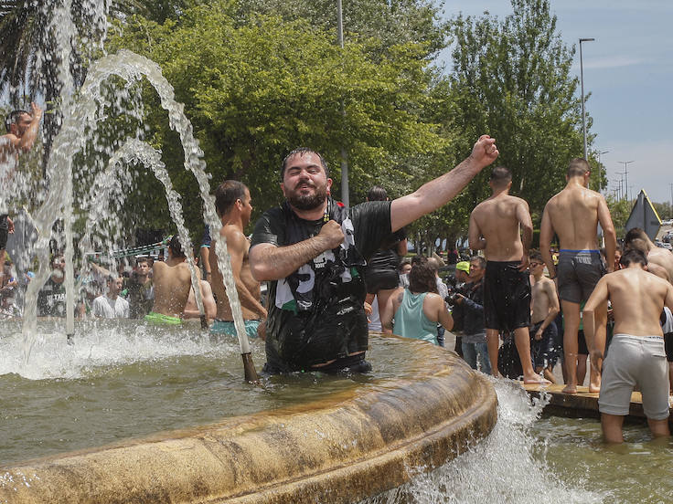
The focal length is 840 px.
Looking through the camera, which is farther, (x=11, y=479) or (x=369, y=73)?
(x=369, y=73)

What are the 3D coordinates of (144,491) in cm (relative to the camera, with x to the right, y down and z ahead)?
(-54, 68, 240)

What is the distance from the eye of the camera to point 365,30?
31.8 meters

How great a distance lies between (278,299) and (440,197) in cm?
92

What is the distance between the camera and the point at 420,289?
7.75 metres

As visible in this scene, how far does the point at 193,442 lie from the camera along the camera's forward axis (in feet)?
8.59

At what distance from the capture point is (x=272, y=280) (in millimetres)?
4038

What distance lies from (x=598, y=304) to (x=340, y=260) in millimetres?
2776

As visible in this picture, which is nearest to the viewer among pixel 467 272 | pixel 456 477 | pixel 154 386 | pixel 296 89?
pixel 456 477

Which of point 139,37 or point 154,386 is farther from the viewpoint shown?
point 139,37

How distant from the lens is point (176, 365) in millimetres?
5161

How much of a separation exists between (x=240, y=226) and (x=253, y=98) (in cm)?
1705

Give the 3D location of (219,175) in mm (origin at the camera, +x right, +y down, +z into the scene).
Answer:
(-3355, -2198, 24289)

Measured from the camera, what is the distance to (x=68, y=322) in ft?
21.5

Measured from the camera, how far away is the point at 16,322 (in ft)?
29.2

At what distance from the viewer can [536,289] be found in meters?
9.18

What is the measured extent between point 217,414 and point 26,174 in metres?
17.5

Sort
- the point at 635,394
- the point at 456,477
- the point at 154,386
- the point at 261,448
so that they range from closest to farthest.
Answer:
the point at 261,448
the point at 456,477
the point at 154,386
the point at 635,394

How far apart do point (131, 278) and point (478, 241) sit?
940 cm

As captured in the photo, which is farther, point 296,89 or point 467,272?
point 296,89

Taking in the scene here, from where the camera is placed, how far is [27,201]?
21.1m

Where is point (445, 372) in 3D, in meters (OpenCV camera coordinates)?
(0.52, 0.57, 4.01)

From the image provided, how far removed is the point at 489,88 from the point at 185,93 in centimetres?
2109
